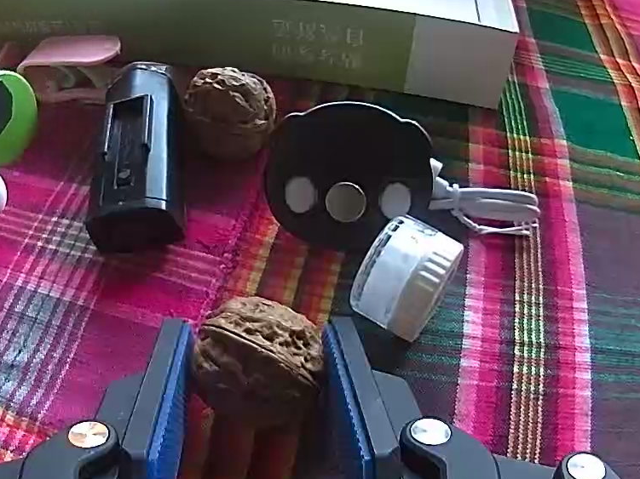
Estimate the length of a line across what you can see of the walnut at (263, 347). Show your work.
Actual size ≈ 2.7 cm
Edges: (236, 417), (280, 304)
Size in the image = √((280 - 236)² + (417 - 304)²) = 121 px
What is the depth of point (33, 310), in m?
0.139
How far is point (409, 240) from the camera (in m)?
0.116
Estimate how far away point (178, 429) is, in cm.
9.1
